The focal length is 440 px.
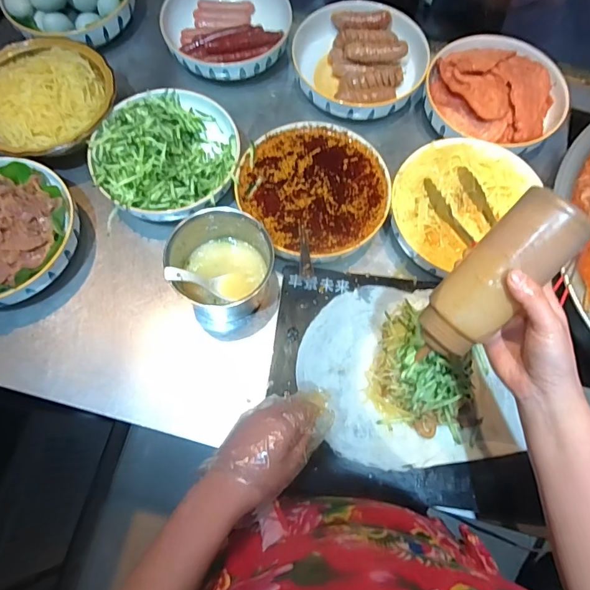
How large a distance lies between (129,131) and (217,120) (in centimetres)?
14.6

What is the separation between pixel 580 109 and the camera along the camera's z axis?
796 mm

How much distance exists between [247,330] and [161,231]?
0.215 metres

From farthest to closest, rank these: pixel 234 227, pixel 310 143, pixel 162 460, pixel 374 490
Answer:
pixel 162 460 → pixel 310 143 → pixel 234 227 → pixel 374 490

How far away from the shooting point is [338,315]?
0.620 m

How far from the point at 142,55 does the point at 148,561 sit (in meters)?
0.891

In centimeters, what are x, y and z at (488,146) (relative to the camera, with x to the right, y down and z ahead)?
(30.1, -23.0, 68.3)

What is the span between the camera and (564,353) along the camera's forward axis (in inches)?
14.50

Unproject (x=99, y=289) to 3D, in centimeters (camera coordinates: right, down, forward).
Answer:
(-29.2, -0.8, 65.6)

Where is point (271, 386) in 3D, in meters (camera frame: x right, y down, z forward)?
(-0.032, 0.121, 0.583)

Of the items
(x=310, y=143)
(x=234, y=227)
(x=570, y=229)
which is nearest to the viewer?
(x=570, y=229)

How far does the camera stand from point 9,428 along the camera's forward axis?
75.8 centimetres

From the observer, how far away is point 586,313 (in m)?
0.598

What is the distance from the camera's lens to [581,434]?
0.370m

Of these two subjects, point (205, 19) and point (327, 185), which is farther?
point (205, 19)

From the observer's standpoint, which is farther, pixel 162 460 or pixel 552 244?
pixel 162 460

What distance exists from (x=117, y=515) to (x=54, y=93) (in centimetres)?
107.1

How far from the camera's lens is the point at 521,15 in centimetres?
92.1

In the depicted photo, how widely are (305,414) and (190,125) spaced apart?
0.518m

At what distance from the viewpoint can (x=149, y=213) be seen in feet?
2.066

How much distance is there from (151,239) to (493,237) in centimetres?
50.1

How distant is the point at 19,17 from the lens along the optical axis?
2.516 ft

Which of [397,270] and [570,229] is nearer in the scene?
[570,229]
